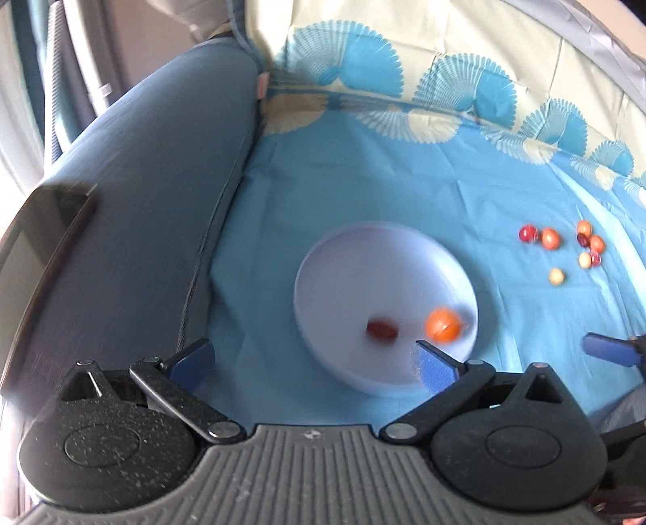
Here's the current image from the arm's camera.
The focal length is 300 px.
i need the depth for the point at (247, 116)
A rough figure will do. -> 18 in
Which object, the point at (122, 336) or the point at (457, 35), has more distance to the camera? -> the point at (457, 35)
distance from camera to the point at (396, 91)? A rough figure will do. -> 21 in
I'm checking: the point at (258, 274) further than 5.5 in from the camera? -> yes
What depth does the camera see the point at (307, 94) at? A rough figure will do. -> 21 in
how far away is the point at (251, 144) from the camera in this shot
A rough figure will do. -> 19 in
